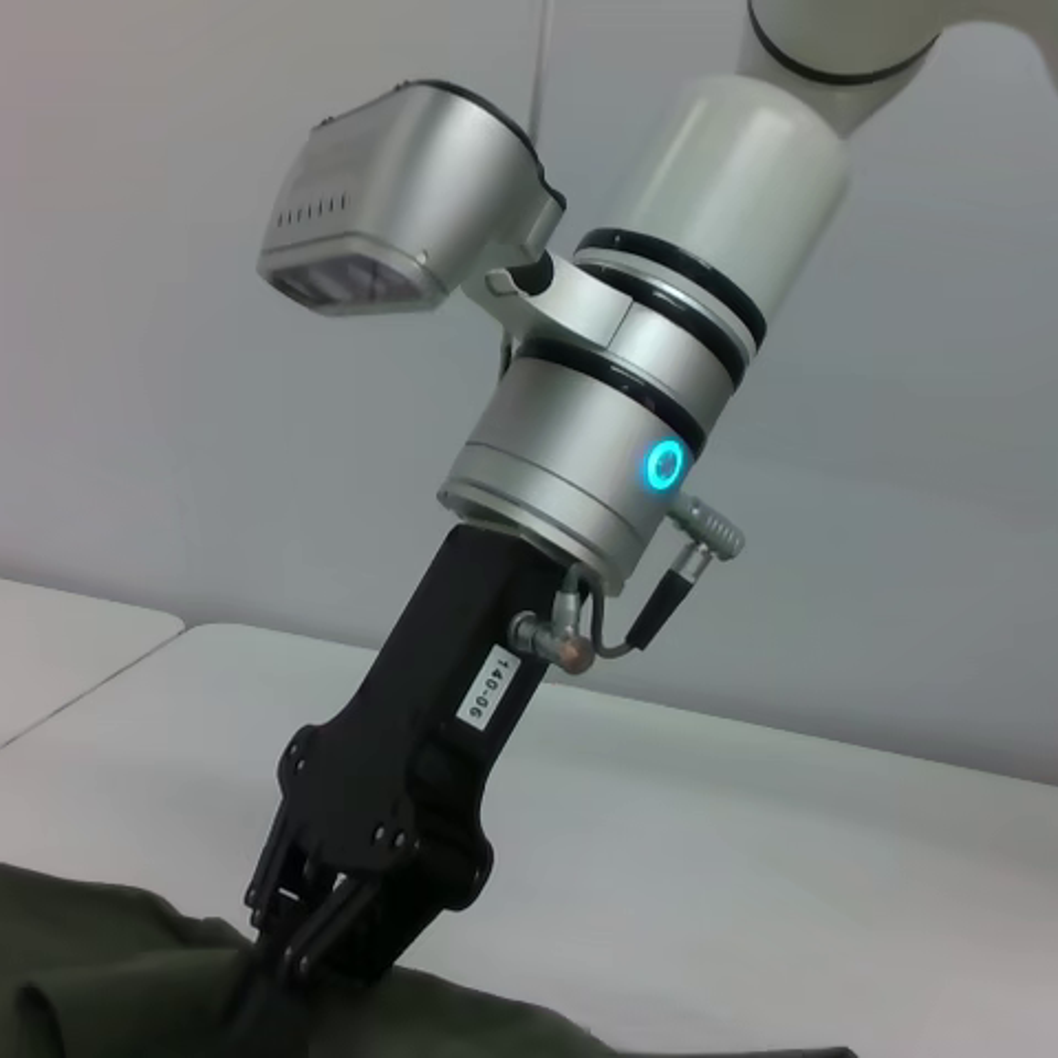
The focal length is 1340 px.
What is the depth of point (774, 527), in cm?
80.3
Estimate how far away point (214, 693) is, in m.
0.768
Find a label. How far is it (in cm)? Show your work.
Position in the image: (486, 693)
Opposite edges: (469, 723), (508, 653)
Size in pixels = √((508 - 469)² + (723 - 653)²) = 80 px
Real size ≈ 2.4 cm
Depth = focal length × real size / size in pixels = 1340 × 2.4 / 80 = 40.2 cm
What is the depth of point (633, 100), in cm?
76.4
